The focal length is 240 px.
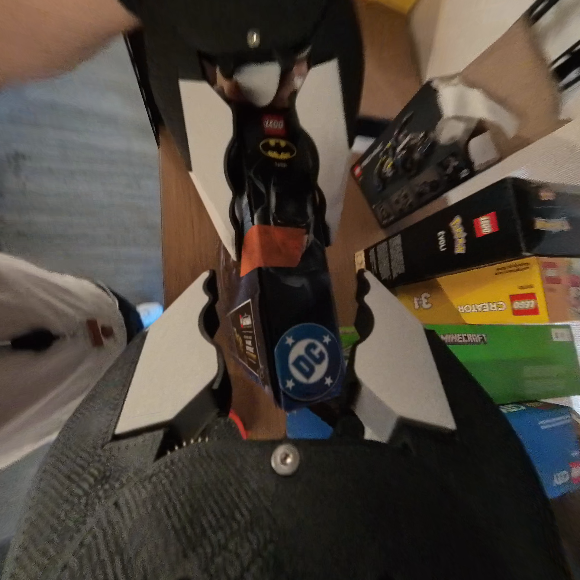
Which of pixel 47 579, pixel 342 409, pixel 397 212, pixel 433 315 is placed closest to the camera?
pixel 47 579

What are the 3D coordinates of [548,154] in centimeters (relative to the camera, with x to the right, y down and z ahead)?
(43.1, -22.6, 40.5)

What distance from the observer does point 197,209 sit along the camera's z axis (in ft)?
1.296

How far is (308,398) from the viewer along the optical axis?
13.7cm

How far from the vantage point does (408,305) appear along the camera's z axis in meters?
0.362

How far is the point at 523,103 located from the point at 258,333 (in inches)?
17.59

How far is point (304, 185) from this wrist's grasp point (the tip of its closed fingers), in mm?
56

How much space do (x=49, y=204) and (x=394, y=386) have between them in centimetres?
192.5

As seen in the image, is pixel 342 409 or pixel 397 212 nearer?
pixel 342 409

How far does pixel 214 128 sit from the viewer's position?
12.8 cm

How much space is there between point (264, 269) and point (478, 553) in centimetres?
12.4

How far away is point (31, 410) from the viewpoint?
1.115 ft

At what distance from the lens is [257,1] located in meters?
0.104

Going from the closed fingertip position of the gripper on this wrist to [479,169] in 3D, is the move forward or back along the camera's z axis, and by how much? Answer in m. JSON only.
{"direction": "forward", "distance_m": 0.171}

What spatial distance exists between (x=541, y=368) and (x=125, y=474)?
429 mm

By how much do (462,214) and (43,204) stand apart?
191.2 cm

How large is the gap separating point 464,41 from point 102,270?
5.614 ft

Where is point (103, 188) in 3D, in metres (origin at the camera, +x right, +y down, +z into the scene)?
(-1.098, -0.596, 1.432)

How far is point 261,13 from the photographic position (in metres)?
0.105

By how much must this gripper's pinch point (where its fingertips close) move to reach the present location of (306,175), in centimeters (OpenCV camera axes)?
(1.2, -6.1, 0.5)

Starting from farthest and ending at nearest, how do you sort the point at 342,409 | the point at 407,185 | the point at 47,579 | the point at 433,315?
the point at 407,185 > the point at 433,315 > the point at 342,409 > the point at 47,579

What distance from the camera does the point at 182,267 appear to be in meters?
0.374

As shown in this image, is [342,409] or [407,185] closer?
[342,409]

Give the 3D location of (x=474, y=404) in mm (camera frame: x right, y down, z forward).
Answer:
(49, 30, 64)

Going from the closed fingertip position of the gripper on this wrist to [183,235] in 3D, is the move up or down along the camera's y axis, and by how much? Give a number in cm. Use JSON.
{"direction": "up", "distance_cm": 7.2}

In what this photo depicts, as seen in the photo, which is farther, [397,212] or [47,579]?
[397,212]

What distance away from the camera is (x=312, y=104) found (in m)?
0.127
